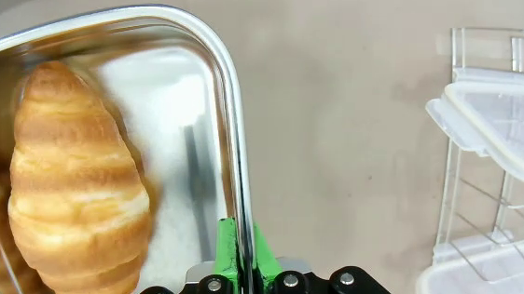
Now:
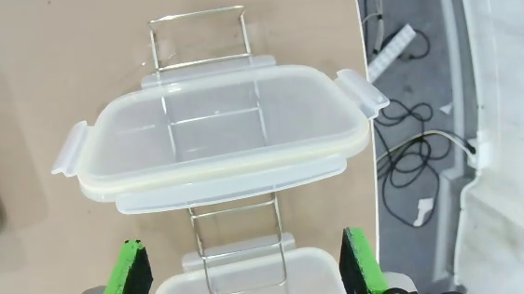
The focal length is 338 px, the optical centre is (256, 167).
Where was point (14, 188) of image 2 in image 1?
[260, 160]
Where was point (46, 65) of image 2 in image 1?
[341, 26]
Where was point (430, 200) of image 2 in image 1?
hidden
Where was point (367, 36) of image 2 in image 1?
hidden
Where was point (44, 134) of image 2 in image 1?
[323, 103]
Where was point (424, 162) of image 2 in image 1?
hidden
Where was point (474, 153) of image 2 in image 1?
out of view
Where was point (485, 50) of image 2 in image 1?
out of view
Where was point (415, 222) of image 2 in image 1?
hidden
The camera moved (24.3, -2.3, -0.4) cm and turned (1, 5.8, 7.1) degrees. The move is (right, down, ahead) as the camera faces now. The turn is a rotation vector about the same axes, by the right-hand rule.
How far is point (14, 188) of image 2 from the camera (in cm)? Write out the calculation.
Match in image 1: (260, 160)
Lens distortion: too large to triangulate
Estimated depth ~ 31.0 cm
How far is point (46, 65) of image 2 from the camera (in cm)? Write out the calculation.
Match in image 1: (341, 26)
Lens distortion: too large to triangulate
Estimated depth ~ 28.4 cm
